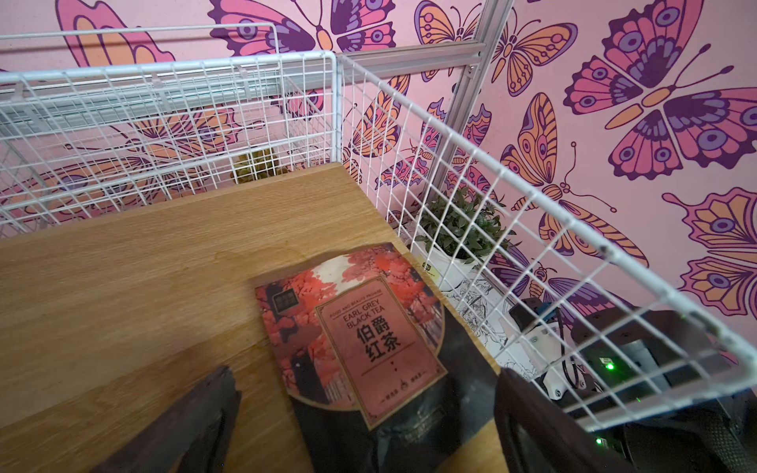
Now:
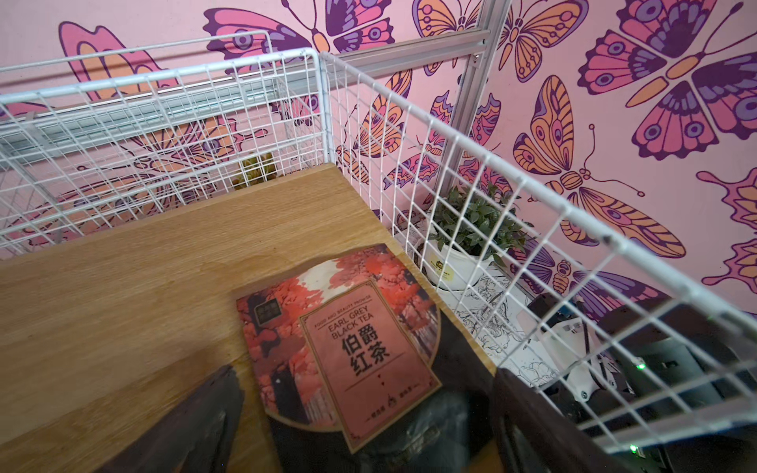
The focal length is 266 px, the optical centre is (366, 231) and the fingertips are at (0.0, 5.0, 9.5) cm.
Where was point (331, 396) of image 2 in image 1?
[349, 380]
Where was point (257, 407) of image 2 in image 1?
[278, 388]
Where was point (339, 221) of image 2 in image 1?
[348, 219]
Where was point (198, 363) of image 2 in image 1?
[217, 347]
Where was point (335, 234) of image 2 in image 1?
[344, 231]
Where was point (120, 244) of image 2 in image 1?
[131, 228]
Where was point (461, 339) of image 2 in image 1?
[463, 333]
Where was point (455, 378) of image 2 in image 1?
[458, 367]
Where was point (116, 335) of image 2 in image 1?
[133, 317]
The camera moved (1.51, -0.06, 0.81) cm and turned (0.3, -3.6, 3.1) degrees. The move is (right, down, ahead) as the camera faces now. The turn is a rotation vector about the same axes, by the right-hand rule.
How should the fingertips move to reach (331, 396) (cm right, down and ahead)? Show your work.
Same point in image 1: (349, 380)
Lens distortion: small
Without the rotation = (349, 380) rotated by (-0.3, 3.6, -3.1) degrees = (374, 382)
Shift in x = 374 - 331 = 43 px
Pixels from centre = 374 - 366 = 8 px
Depth = (focal length * move right - pixels from centre * move ahead) / shift = (266 * 1.51 - 8 * 0.81) / 43 = (401.66 - 6.48) / 43 = 395.18 / 43 = 9.2 cm
Right of the camera ~ -1.2 cm
Down from the camera ~ 5.4 cm
From the fingertips = (right, down, depth) - fingertips = (-1.2, 5.4, 9.2) - (0.0, 5.0, 9.5) = (-1.2, 0.4, -0.3) cm
Would closing now pinch that exact spot? yes
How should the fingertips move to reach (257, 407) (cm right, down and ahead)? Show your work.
Same point in image 1: (278, 388)
Lens distortion: small
Without the rotation = (278, 388) rotated by (-0.3, 3.6, -3.1) degrees = (304, 391)
Shift in x = 304 - 257 = 47 px
Pixels from centre = 304 - 366 = -62 px
Depth = (focal length * move right - pixels from centre * move ahead) / shift = (266 * 1.51 - (-62) * 0.81) / 47 = (401.66 - (-50.22)) / 47 = 451.88 / 47 = 9.6 cm
Right of the camera ~ -3.9 cm
Down from the camera ~ 6.0 cm
From the fingertips = (right, down, depth) - fingertips = (-3.9, 6.0, 9.6) - (0.0, 5.0, 9.5) = (-3.9, 1.0, 0.1) cm
Would closing now pinch that exact spot? maybe
